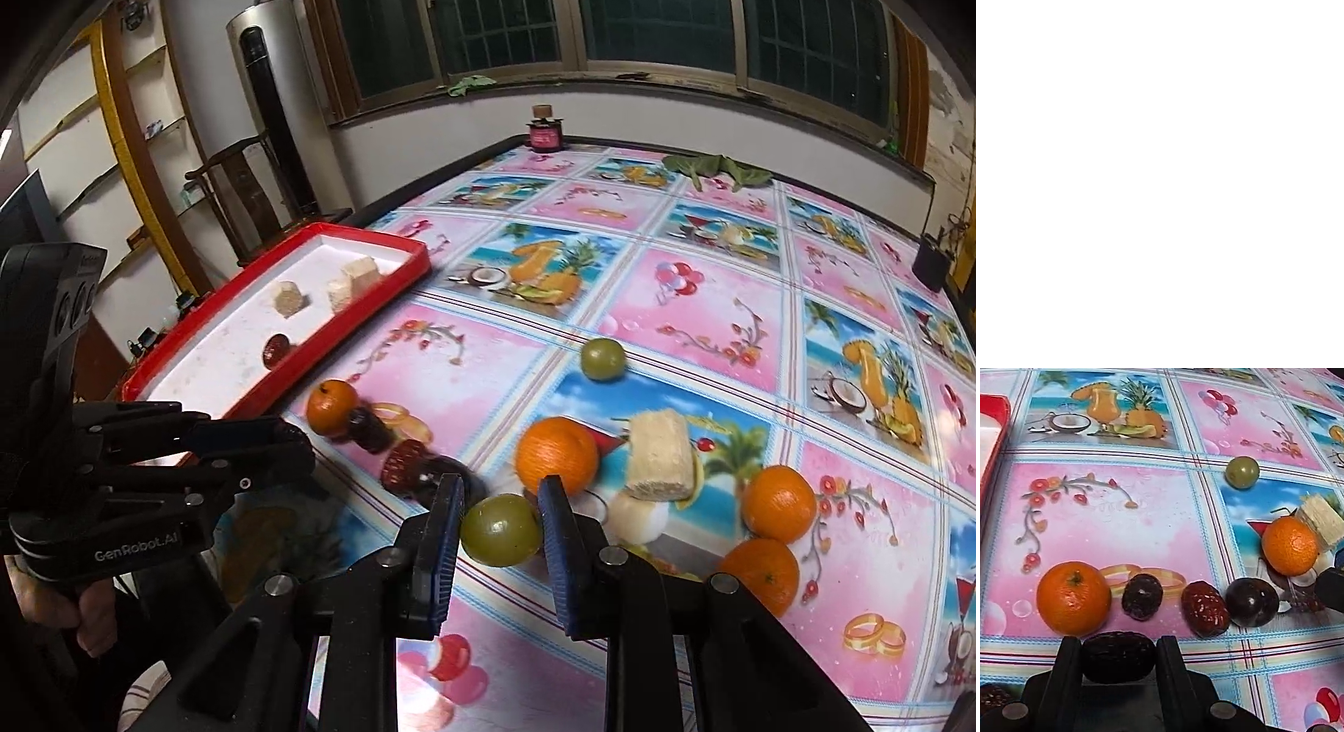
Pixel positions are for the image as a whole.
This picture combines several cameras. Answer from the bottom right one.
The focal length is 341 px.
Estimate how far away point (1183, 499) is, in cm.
22.0
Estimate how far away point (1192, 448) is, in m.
0.256
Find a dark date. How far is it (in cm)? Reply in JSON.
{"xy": [1118, 665], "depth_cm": 11.6}
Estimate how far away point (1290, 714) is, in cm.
14.5
